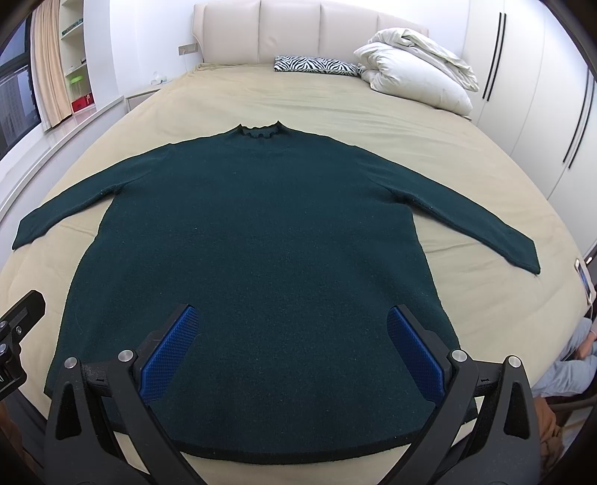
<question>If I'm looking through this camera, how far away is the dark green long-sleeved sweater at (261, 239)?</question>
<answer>285 millimetres</answer>
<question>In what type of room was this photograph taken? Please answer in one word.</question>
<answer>Bedroom</answer>
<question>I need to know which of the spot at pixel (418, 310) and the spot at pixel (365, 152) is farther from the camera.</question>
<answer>the spot at pixel (365, 152)</answer>
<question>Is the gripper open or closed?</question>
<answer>The gripper is open.</answer>
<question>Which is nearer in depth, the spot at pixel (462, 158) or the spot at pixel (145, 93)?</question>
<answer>the spot at pixel (462, 158)</answer>
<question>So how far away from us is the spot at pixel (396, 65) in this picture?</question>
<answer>786 millimetres</answer>
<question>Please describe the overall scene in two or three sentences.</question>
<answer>A dark green long-sleeved garment is spread out flat on a bed with a beige cover, with a padded headboard, a zebra-patterned item and folded white bedding at the far end. White cabinets with dark handles stand on the right, and a window with a curtain is on the left. Two black gripper jaws with blue pads are visible in the foreground.</answer>
